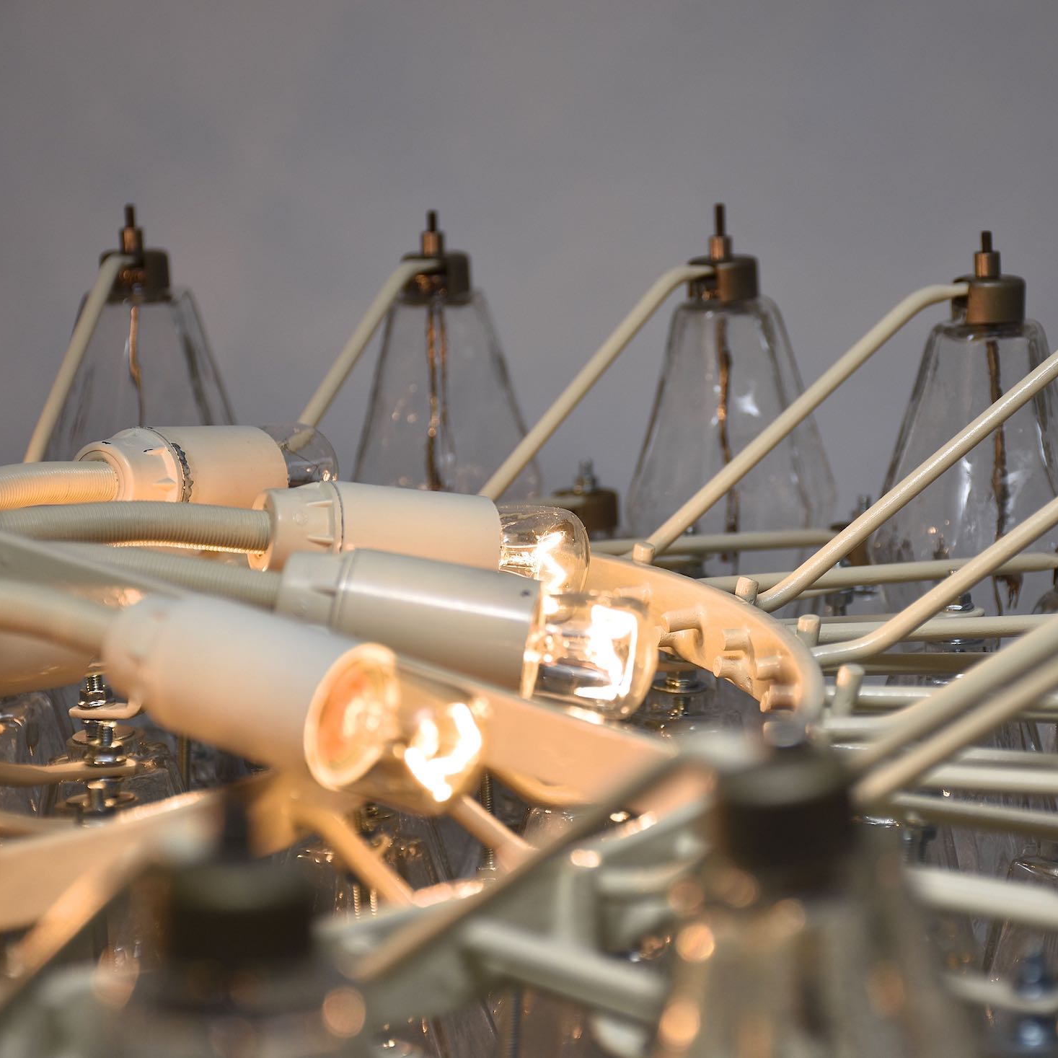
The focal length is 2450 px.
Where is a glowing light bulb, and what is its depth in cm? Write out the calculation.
Position in the image: (394, 733)
Edge pixels: (316, 703), (477, 766)
Size in the image = sqrt((477 - 316)**2 + (766 - 703)**2) = 173 px
True size ~ 4.3 cm
Depth = focal length * true size / size in the image = 2450 * 4.3 / 173 = 60.9 cm
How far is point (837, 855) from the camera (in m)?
0.44
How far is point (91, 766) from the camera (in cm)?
75.4
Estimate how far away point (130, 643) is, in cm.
61.1
